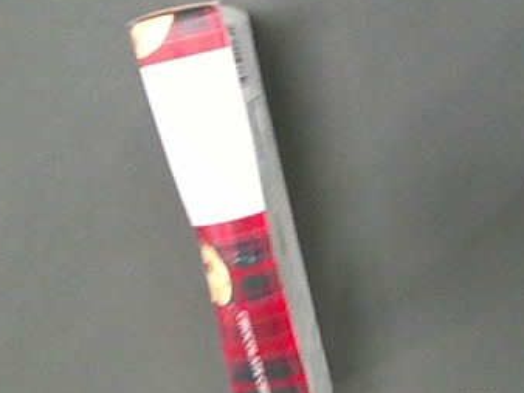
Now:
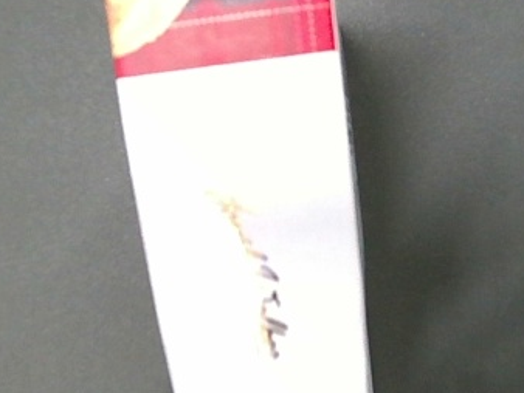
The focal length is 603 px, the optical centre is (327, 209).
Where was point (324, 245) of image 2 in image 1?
[234, 125]
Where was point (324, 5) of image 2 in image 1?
[223, 31]
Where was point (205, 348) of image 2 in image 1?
[193, 172]
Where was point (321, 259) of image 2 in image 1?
[234, 131]
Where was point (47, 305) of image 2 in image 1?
[106, 187]
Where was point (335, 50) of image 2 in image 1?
[229, 46]
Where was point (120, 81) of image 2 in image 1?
[143, 67]
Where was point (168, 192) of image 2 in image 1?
[169, 111]
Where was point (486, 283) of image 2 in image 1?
[345, 147]
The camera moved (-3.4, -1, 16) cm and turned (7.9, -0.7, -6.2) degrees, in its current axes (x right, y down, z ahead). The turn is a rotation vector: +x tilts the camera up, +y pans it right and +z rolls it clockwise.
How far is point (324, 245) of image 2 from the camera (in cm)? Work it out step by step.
Same point in image 1: (234, 125)
Lens distortion: small
With the camera's turn undone = (234, 125) rotated by (-7.9, 0.7, 6.2) degrees = (247, 200)
Disparity in x = 247 - 324 = -77 px
Pixels from centre = 247 - 327 = -80 px
Depth = (focal length · move right - pixels from centre · move ahead) / disparity = (603 · (-3.4) - (-80) · 16) / (-77) = (-2050.2 - (-1280)) / (-77) = -770.2 / (-77) = 10.0 cm
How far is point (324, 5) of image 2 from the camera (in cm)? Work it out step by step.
Same point in image 1: (223, 31)
Lens distortion: small
With the camera's turn undone = (223, 31) rotated by (-7.9, 0.7, 6.2) degrees = (248, 109)
Disparity in y = 109 - 5 = 104 px
Pixels from centre = 109 - 209 = -100 px
Depth = (focal length · move down - pixels from centre · move ahead) / disparity = (603 · (-1) - (-100) · 16) / 104 = (-603 - (-1600)) / 104 = 997 / 104 = 9.6 cm
